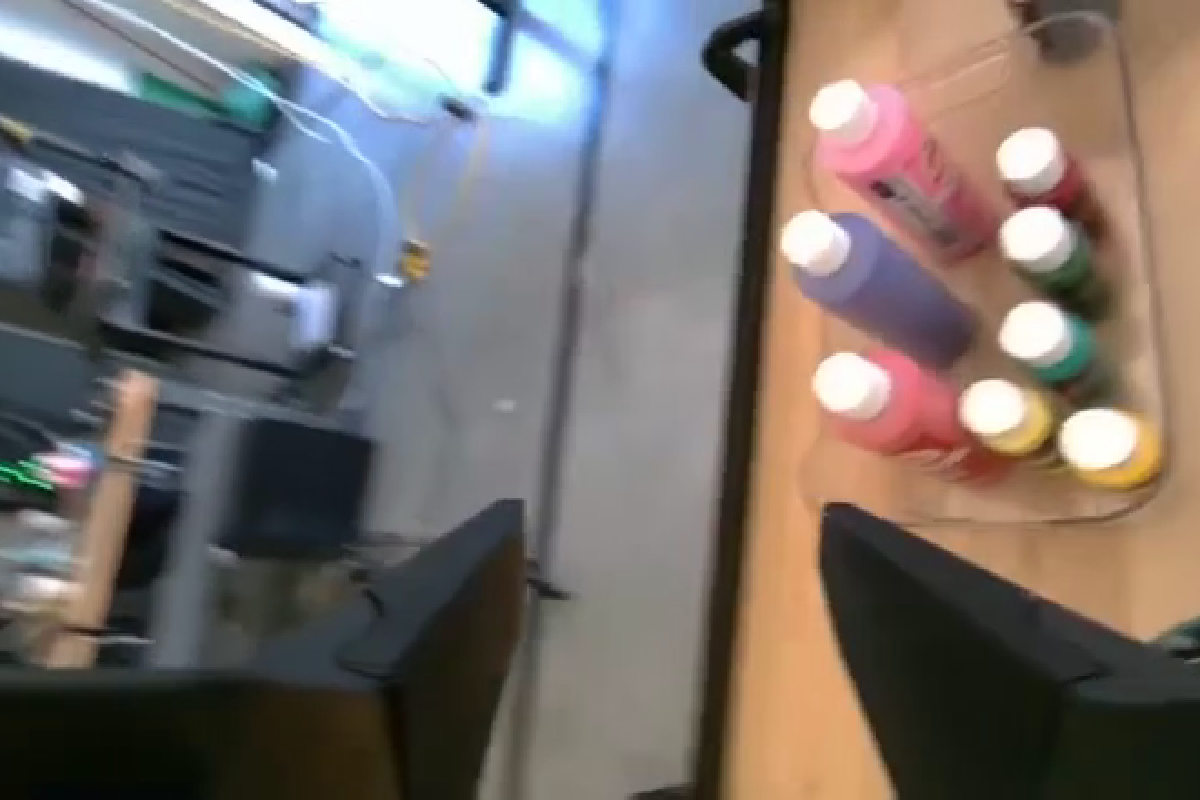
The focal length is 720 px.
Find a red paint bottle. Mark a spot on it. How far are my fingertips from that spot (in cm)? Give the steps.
Where the fingertips would meet: at (671, 533), depth ≈ 11.0 cm
Red paint bottle: at (1045, 178), depth ≈ 35.3 cm
Forward = object depth − fingertip depth = 35.3 − 11.0 = 24.3 cm
Right of the fingertips ≈ 20.8 cm
Down from the fingertips ≈ -13.2 cm
Straight-line distance = √(forward² + right² + down²) = √(24.3² + 20.8² + (-13.2)²) = 34.6 cm
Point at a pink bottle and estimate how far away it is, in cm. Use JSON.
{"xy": [881, 154], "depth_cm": 37.4}
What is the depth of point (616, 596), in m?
1.772
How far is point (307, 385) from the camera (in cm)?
329.5
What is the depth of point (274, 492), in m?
2.592
